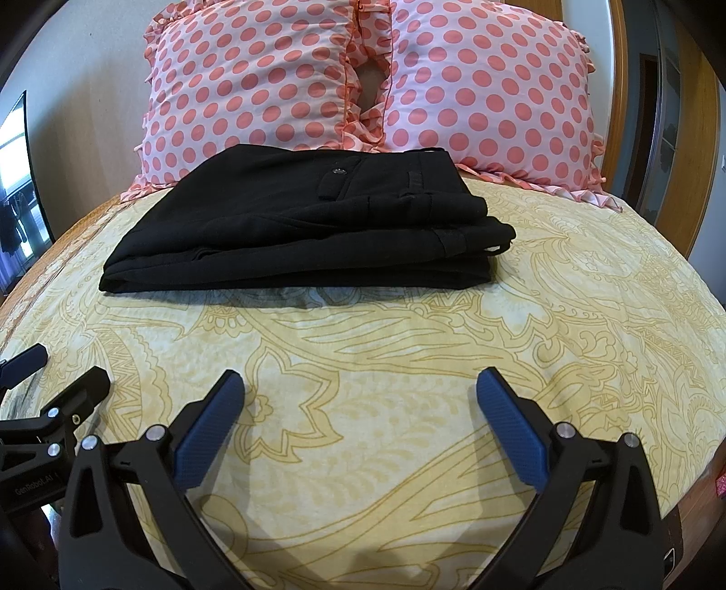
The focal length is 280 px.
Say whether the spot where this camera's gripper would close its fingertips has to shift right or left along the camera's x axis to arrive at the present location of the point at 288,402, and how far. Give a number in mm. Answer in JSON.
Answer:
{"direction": "left", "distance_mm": 32}

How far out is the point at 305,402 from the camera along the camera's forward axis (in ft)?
0.356

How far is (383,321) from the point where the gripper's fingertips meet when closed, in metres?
0.030

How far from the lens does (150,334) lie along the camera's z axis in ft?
0.436

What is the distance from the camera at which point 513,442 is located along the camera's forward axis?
0.073 meters

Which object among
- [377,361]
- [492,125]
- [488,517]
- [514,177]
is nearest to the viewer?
[488,517]

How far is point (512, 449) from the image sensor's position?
0.073 metres

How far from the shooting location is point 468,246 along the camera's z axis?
14.5 cm

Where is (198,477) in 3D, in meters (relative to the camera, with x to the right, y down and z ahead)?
(-0.049, 0.055, 0.060)

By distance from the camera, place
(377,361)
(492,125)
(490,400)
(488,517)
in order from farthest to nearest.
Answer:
(492,125), (377,361), (490,400), (488,517)

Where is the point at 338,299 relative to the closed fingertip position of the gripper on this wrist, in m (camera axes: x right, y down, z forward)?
(-0.014, -0.035, 0.028)

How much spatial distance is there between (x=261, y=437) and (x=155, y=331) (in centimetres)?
10.0

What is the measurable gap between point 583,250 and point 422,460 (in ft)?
0.811

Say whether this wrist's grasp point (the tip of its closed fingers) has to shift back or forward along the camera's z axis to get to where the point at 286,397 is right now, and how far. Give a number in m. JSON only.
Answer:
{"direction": "back", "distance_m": 0.020}

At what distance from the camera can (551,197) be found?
12.74 inches

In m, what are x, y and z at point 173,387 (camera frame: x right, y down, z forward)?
(-0.091, 0.044, 0.108)

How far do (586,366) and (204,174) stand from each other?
367 millimetres

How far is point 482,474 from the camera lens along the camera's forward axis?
0.081m

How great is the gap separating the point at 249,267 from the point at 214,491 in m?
0.111

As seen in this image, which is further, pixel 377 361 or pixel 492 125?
pixel 492 125

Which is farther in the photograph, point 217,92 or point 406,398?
point 217,92

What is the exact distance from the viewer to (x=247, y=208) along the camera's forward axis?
0.209 meters

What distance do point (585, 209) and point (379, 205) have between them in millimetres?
376

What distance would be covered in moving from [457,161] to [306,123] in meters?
0.233

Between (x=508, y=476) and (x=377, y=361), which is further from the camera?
(x=377, y=361)

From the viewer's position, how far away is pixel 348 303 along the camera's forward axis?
155 millimetres

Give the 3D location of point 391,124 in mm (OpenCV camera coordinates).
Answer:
(46, -269, 373)
